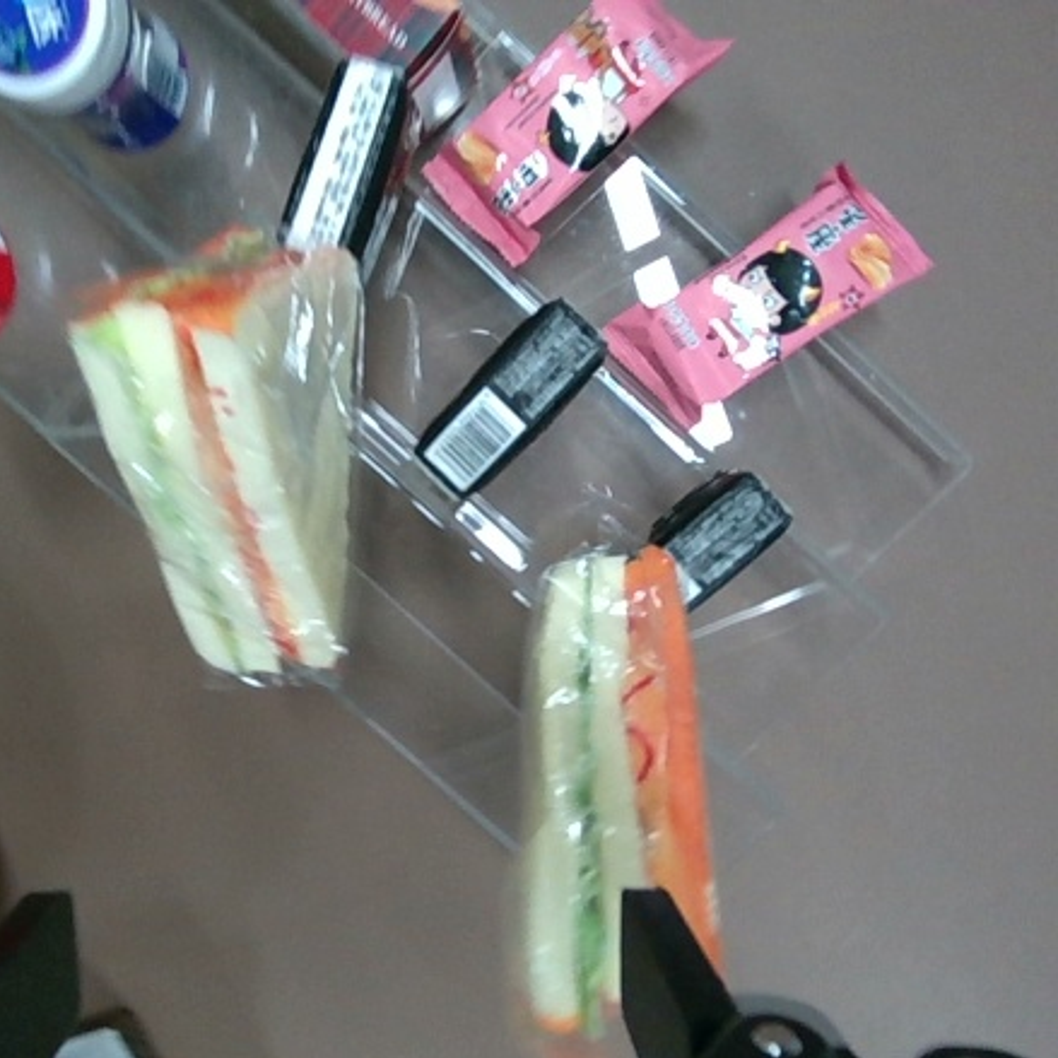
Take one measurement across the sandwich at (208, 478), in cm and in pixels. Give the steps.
Physical size: about 13.4 cm
Edge pixels: (200, 654), (219, 242)
Size in pixels = sqrt((219 - 200)^2 + (654 - 242)^2) = 412 px
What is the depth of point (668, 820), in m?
0.26
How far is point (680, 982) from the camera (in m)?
0.11
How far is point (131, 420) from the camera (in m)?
0.23
